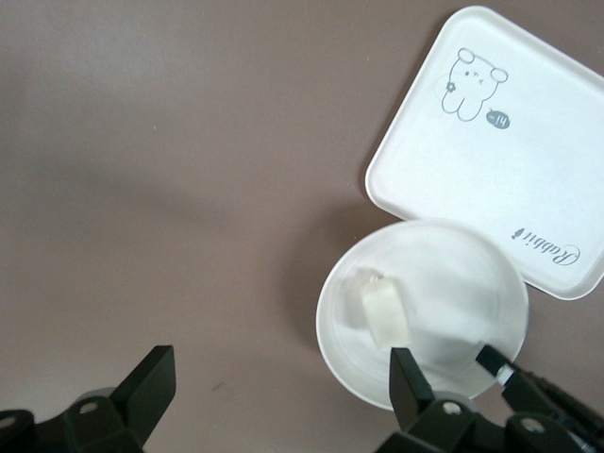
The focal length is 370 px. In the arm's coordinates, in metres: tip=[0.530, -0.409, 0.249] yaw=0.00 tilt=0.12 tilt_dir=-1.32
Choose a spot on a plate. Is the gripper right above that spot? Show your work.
Plate: pixel (454, 283)
Where the gripper would land: (289, 240)
Offset right in the image ≈ 0.187 m
Offset up in the image ≈ -0.053 m
Image right, in the arm's axes = (cos(yaw), sin(yaw)) = (cos(0.00), sin(0.00)) = (1.000, 0.000)
Image up, in the arm's axes = (-sin(yaw), cos(yaw)) = (0.000, 1.000)
Move = offset right · image right + offset up · image up = 0.187 · (1.000, 0.000) + (-0.053) · (0.000, 1.000) = (0.187, -0.053) m
New position = tip + move = (0.530, -0.409) + (0.187, -0.053) = (0.717, -0.462) m
Distance to move = √(0.187² + (-0.053)²) = 0.194 m
Lined up (within 0.02 m)? 0.194 ≥ 0.02, so no
